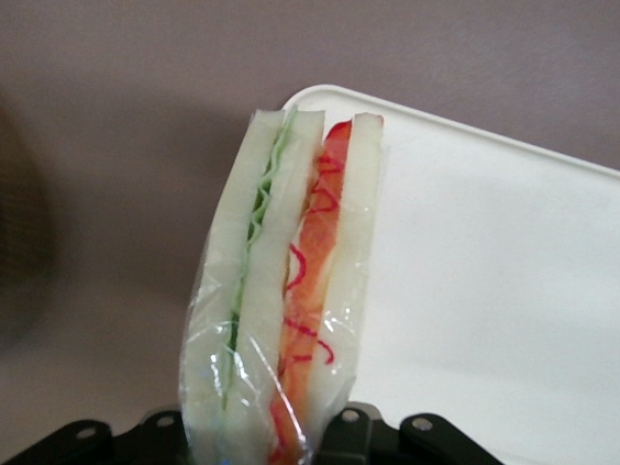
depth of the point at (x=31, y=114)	31.0 cm.
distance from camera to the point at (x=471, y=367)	33.3 cm.
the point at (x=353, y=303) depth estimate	13.0 cm.
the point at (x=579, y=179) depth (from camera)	28.2 cm.
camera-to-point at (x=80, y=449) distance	10.2 cm.
